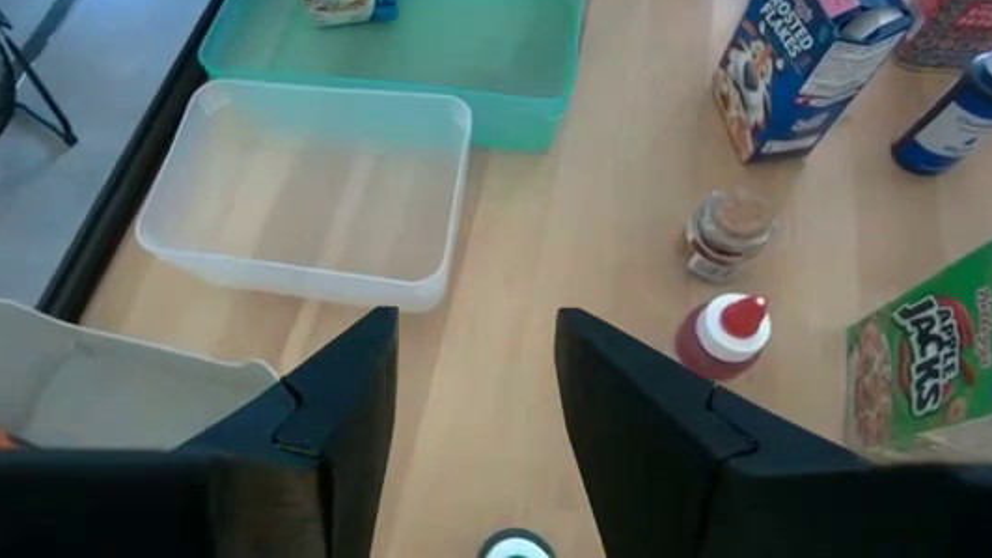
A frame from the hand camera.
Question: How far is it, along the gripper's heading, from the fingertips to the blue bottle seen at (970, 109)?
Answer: 24.3 cm ahead.

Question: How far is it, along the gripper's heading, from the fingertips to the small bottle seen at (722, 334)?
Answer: 13.3 cm ahead.

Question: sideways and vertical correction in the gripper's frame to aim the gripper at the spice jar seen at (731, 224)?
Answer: Move the gripper 15.8 cm right and 5.4 cm down.

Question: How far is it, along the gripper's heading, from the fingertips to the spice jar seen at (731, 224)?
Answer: 21.0 cm ahead.

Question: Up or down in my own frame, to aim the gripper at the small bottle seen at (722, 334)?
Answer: It's down in the gripper's frame.

